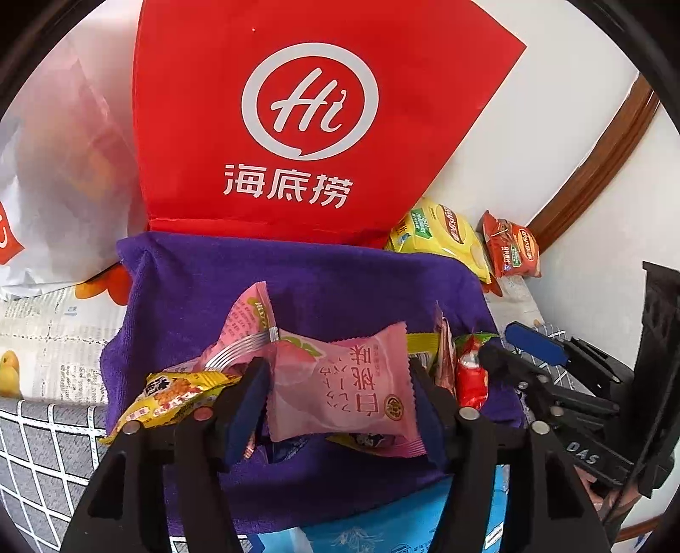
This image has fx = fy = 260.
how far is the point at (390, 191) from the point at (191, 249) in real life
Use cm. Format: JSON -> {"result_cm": 16.7}
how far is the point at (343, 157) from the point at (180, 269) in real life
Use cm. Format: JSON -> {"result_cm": 15.2}
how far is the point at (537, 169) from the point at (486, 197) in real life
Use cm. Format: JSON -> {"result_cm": 13.1}
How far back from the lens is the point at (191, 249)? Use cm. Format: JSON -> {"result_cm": 18.6}
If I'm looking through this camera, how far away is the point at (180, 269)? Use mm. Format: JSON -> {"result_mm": 185}
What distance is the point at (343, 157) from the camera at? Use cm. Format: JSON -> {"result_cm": 16.4}
